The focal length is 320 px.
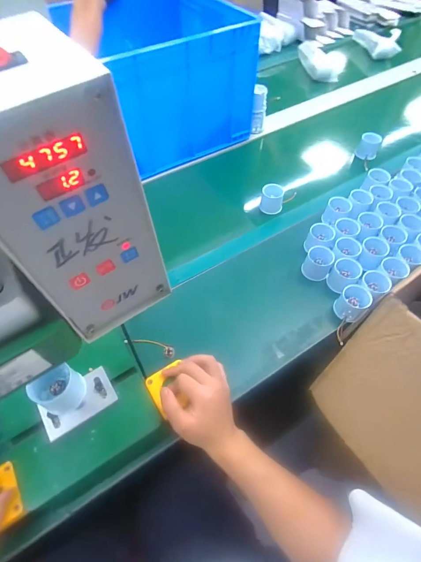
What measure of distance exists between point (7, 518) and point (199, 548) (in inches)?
13.28

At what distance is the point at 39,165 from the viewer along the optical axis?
0.15 metres

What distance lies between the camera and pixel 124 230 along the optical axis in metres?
0.21

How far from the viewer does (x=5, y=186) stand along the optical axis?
14.9 cm

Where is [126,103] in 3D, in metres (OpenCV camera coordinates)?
(-0.188, -0.395, 0.714)

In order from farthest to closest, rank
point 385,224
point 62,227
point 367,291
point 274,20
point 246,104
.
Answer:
point 274,20
point 246,104
point 385,224
point 367,291
point 62,227

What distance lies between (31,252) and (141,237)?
2.73 inches

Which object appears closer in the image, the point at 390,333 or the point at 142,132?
the point at 390,333

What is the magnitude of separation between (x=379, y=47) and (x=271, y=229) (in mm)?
1166

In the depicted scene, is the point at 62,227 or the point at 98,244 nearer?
the point at 62,227

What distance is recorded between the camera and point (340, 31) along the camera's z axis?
1.56 meters

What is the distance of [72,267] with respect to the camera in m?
0.20

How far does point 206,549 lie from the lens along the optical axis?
0.56m

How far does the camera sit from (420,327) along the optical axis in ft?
1.34

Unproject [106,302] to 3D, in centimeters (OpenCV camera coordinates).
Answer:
(-8.1, 1.7, 24.9)

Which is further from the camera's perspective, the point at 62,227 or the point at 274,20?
the point at 274,20

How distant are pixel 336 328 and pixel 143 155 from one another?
2.025ft

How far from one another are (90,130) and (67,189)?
0.03m

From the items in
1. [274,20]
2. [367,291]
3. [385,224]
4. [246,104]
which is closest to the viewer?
[367,291]

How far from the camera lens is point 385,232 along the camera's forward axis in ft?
2.30

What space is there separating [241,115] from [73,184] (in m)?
0.87

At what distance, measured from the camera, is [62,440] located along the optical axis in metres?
0.43

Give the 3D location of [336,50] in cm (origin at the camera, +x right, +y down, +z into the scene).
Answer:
(61.5, -112.0, 155.8)
